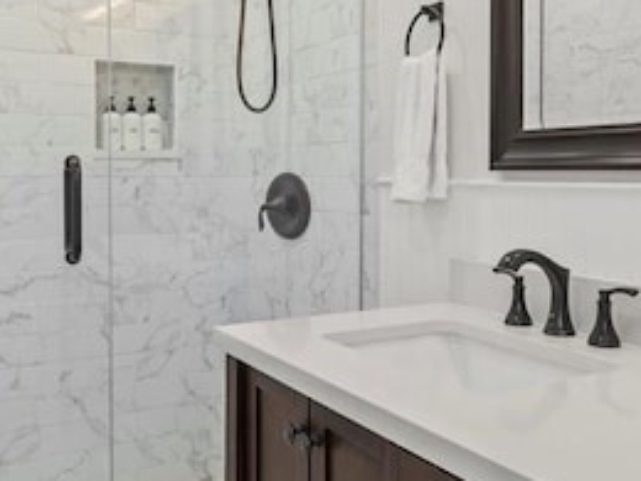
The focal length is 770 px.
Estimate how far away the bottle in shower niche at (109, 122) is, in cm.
247.7
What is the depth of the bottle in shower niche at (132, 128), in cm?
252.5
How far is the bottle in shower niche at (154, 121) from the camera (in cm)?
257.0
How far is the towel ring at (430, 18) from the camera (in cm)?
186.8
